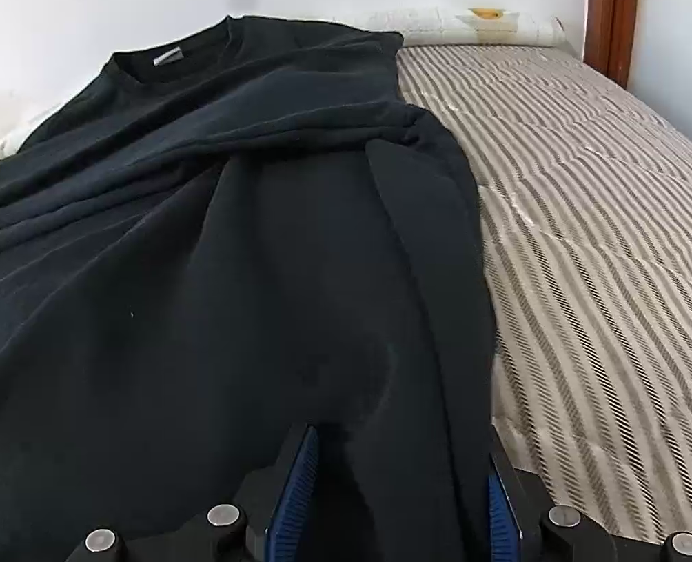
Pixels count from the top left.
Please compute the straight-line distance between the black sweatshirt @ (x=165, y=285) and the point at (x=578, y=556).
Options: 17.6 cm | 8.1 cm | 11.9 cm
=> 17.6 cm
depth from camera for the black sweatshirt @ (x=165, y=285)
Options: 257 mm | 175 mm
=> 175 mm
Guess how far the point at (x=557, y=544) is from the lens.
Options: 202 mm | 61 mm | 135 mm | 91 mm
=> 61 mm
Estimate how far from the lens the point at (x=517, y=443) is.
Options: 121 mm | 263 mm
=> 121 mm
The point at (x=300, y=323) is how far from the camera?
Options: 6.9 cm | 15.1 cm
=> 15.1 cm
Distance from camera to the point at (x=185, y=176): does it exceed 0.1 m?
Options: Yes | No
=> Yes
